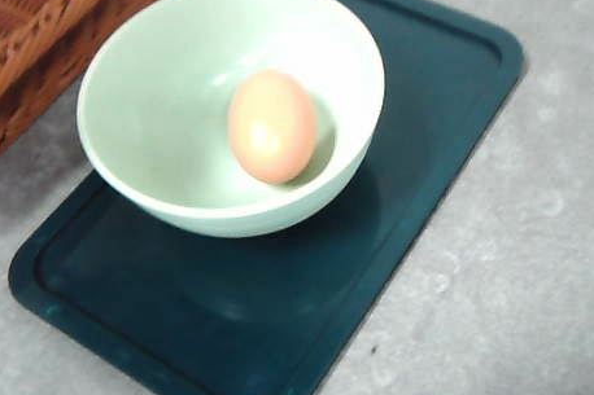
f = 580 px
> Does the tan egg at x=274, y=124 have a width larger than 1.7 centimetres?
Yes.
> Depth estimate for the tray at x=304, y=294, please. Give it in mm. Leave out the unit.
279
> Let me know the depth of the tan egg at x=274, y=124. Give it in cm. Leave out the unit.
27.7
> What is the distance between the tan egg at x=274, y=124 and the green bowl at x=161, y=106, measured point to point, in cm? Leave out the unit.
6.3
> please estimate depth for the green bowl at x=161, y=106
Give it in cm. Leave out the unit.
29.6
